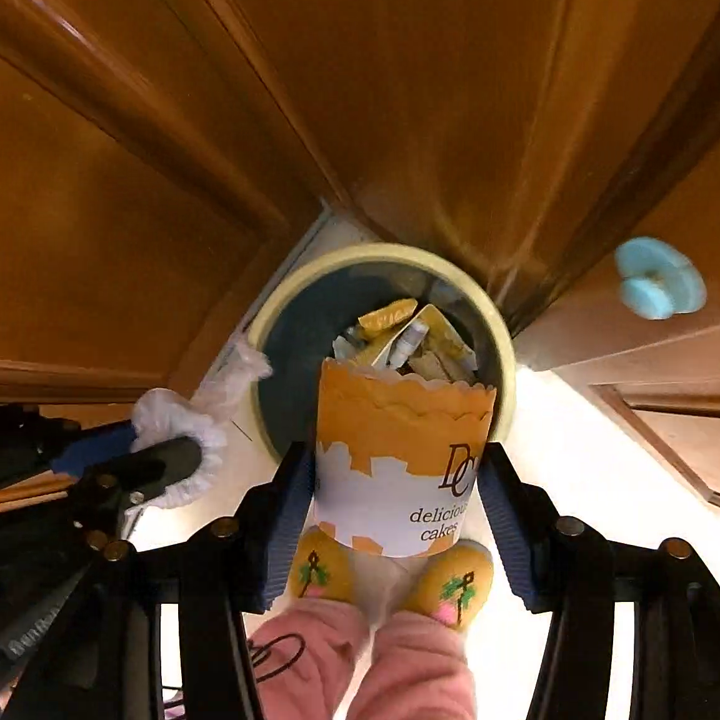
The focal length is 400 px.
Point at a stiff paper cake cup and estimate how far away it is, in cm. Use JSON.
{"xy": [400, 443], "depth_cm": 10.5}
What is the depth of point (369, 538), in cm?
11.1
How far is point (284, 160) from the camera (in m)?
0.461
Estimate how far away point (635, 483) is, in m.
0.508
